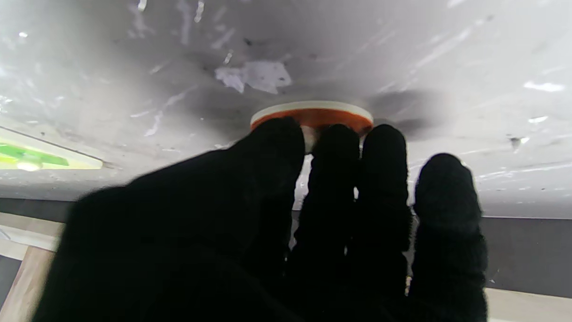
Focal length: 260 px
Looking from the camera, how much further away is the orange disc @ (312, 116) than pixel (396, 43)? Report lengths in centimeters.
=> My estimate is 3.9 centimeters.
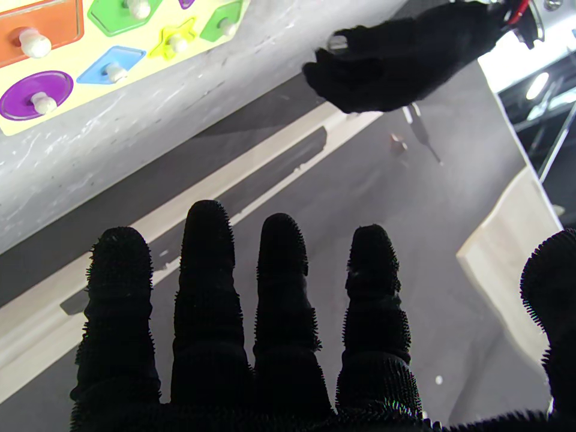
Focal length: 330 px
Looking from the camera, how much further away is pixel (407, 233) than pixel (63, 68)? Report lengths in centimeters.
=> My estimate is 60.2 centimeters.
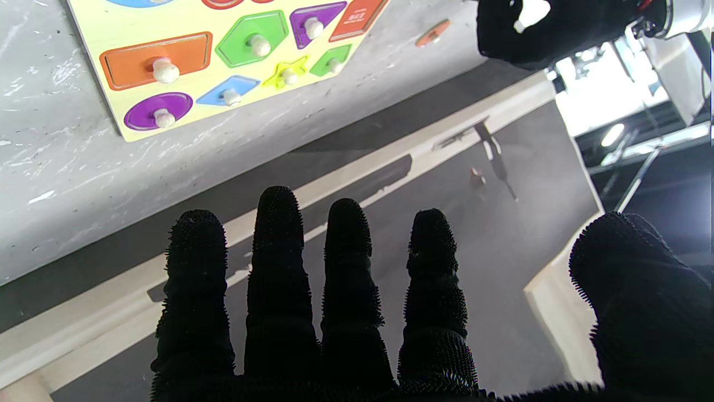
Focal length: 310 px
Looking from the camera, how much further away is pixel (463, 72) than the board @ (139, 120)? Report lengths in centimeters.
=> My estimate is 63.7 centimeters.
